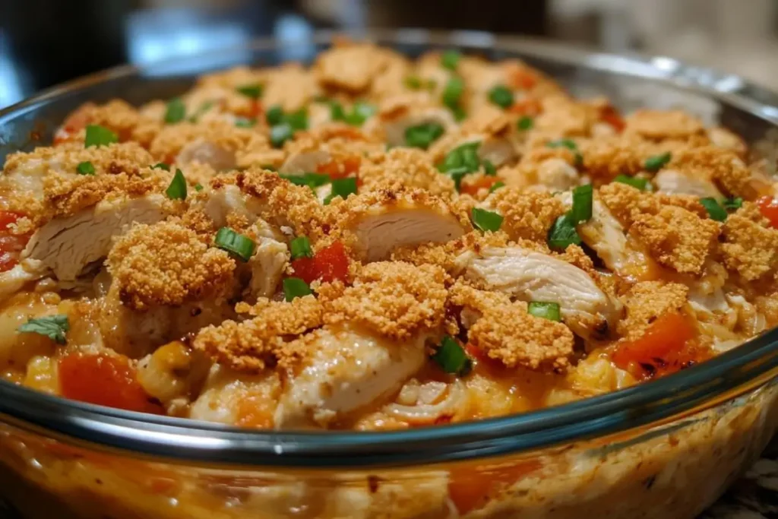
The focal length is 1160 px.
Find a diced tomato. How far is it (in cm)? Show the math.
Position in the image: (104, 383)
Opposite edges: (58, 365), (163, 411)
Span in the image = √((163 - 58)² + (411 - 365)²) = 115 px
Actual span ≈ 3.0 cm
Distance = focal length · actual span / span in the image = 1160 · 3.0 / 115 = 30.3 cm
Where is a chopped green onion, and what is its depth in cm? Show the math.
Position in the image: (47, 327)
Opposite edges: (17, 328), (69, 328)
Span in the image = 69 - 17 = 52 px
Actual span ≈ 1.4 cm
Distance = focal length · actual span / span in the image = 1160 · 1.4 / 52 = 31.2 cm
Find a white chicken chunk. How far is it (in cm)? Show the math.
Position in the image: (546, 286)
Opposite edges: (466, 253), (618, 317)
Span in the image = √((618 - 466)² + (317 - 253)²) = 165 px
Actual span ≈ 4.6 cm
Distance = focal length · actual span / span in the image = 1160 · 4.6 / 165 = 32.3 cm
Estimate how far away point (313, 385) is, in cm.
28.9
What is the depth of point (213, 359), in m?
0.303
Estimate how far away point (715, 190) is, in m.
0.388
